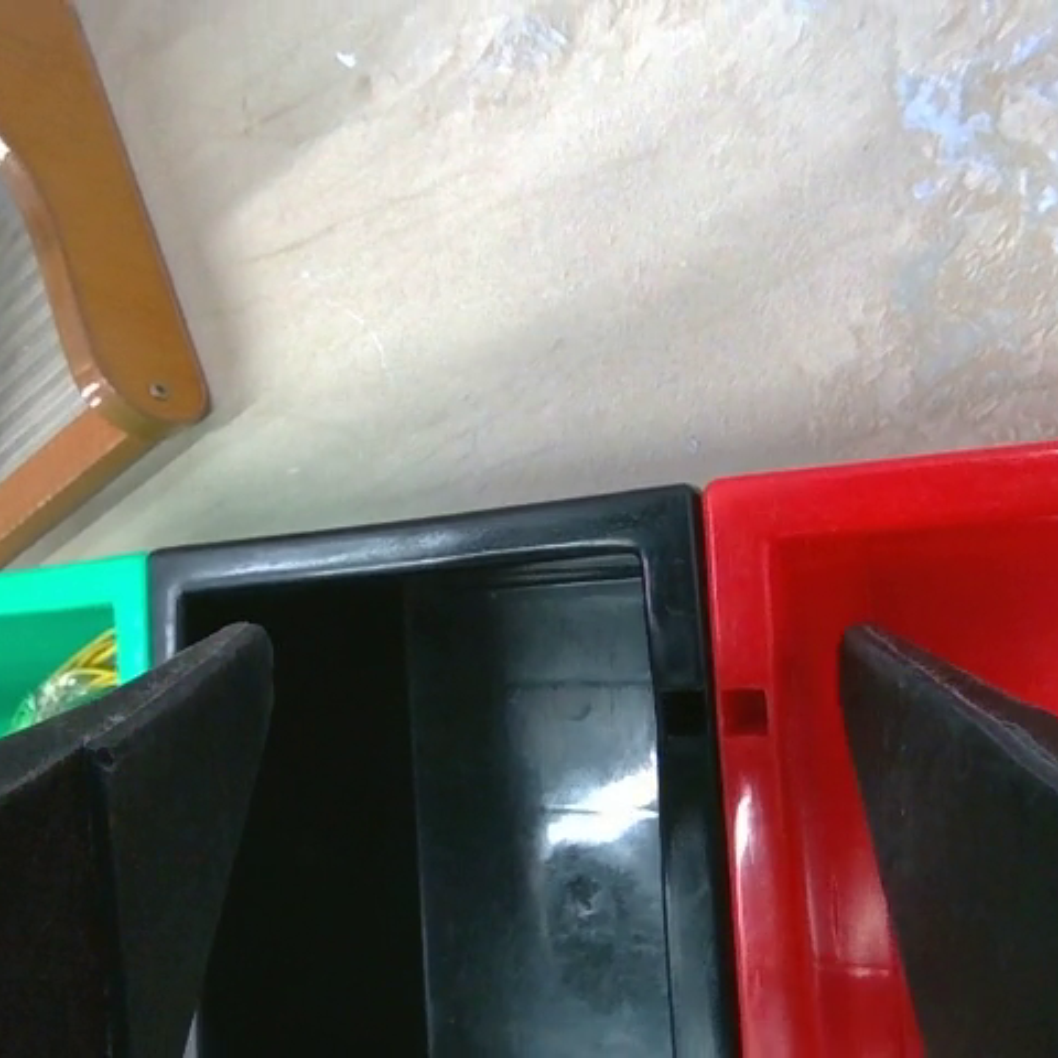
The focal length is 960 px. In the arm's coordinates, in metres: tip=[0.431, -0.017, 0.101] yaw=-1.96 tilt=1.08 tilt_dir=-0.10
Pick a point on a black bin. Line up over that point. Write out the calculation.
Black bin: at (477, 909)
Going straight down, the gripper lands at: (725, 644)
Offset right in the picture ≈ -0.069 m
Offset up in the picture ≈ -0.068 m
Picture right, in the arm's axes = (cos(yaw), sin(yaw)) = (cos(-1.96), sin(-1.96)) = (-0.379, -0.925)
Picture up, in the arm's axes = (-sin(yaw), cos(yaw)) = (0.925, -0.379)
Move = offset right × picture right + offset up × picture up = -0.069 × (-0.379, -0.925) + (-0.068) × (0.925, -0.379) = (-0.037, 0.090) m
Target = tip + move = (0.431, -0.017) + (-0.037, 0.090) = (0.394, 0.073) m
Distance to move = √((-0.037)² + 0.090²) = 0.097 m
Already lined up (within 0.02 m)? 0.097 ≥ 0.02, so no
